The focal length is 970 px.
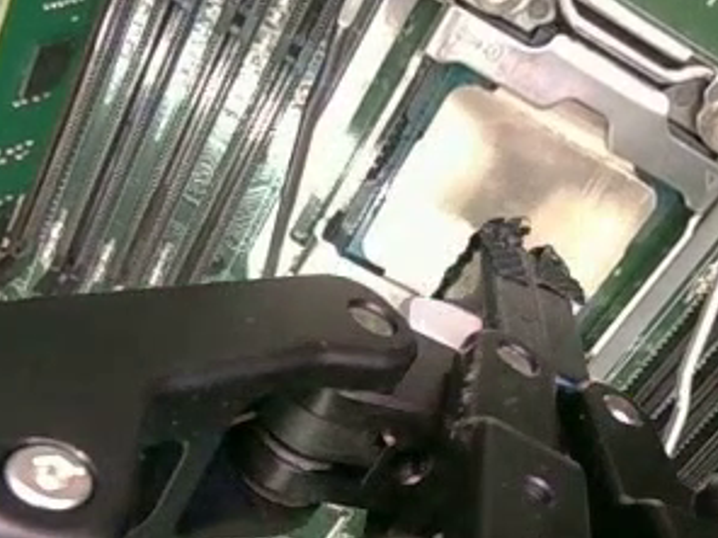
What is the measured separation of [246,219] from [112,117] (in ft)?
0.097

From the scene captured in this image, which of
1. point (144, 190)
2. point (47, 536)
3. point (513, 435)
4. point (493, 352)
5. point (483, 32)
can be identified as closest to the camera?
point (47, 536)

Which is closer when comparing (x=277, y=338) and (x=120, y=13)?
(x=277, y=338)

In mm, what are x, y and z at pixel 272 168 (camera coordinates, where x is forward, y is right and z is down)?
(180, -15, -18)

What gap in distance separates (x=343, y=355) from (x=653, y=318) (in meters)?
0.102

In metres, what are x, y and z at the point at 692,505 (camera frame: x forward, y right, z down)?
(0.108, 0.039, 0.028)

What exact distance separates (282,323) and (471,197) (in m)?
0.077

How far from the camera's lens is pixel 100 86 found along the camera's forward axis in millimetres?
174

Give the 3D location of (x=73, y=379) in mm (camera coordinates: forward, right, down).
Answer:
(81, -23, 9)

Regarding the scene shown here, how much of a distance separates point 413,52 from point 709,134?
2.07 inches

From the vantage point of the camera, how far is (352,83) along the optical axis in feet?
0.559

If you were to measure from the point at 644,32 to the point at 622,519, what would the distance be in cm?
9.1

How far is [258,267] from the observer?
190mm

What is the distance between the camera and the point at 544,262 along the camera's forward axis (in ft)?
0.511

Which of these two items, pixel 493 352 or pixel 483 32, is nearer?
pixel 493 352

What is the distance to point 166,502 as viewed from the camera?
0.095 m

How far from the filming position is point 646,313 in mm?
186

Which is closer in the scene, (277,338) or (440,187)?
(277,338)

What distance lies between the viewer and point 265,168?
0.590ft

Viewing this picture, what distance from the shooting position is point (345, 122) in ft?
0.569

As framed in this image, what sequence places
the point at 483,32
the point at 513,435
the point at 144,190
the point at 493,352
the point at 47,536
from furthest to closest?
the point at 144,190 → the point at 483,32 → the point at 493,352 → the point at 513,435 → the point at 47,536

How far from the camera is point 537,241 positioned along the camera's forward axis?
0.573ft
